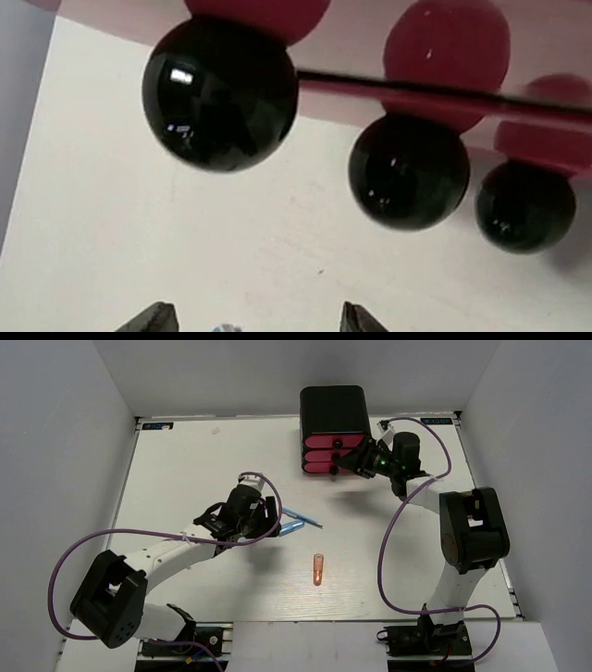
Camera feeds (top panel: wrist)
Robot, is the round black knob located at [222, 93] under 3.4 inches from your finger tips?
yep

